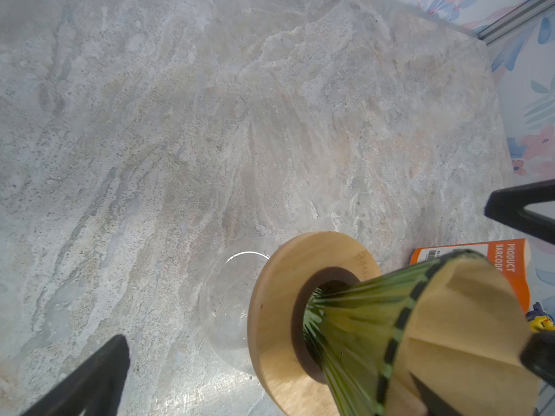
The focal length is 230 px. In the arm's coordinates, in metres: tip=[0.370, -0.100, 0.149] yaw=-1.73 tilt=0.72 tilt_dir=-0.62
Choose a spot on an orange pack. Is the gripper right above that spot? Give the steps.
Orange pack: pixel (508, 253)
Spot straight below the gripper: (186, 294)
Offset right in the image ≈ 0.347 m
Offset up in the image ≈ 0.035 m
Image right, in the arm's axes = (cos(yaw), sin(yaw)) = (cos(-1.73), sin(-1.73)) = (-0.159, -0.987)
Image up, in the arm's axes = (-sin(yaw), cos(yaw)) = (0.987, -0.159)
Move = offset right × image right + offset up × image up = 0.347 × (-0.159, -0.987) + 0.035 × (0.987, -0.159) = (-0.021, -0.348) m
New position = tip + move = (0.370, -0.100) + (-0.021, -0.348) = (0.349, -0.448) m
Length of the move = √((-0.021)² + (-0.348)²) = 0.349 m
Lined up (within 0.02 m)? 0.349 ≥ 0.02, so no
